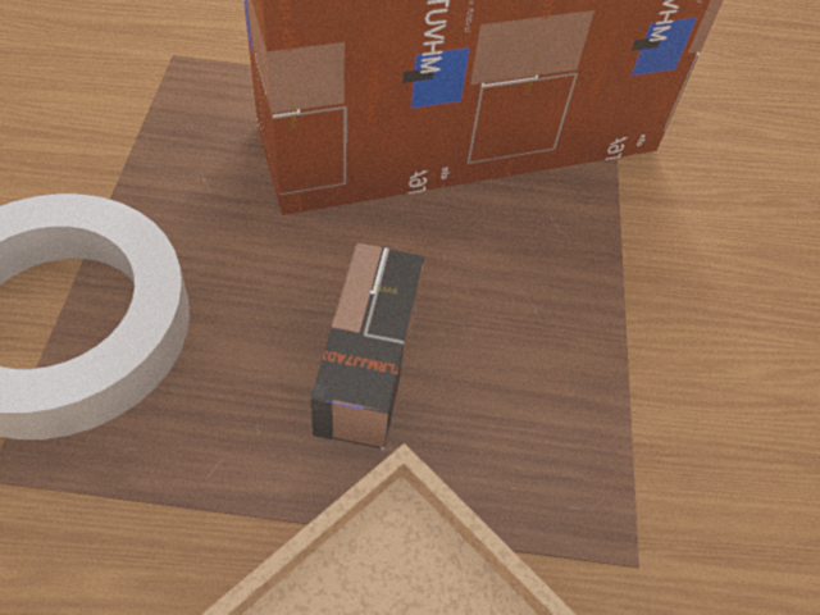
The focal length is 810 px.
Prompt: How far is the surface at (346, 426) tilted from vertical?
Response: about 0 deg

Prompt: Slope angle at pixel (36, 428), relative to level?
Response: about 90 deg

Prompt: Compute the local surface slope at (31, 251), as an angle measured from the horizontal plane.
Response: about 90 deg

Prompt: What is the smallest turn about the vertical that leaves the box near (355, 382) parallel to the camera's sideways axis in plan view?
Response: about 79 deg

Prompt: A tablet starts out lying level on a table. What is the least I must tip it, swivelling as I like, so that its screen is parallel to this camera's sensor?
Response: about 35 deg

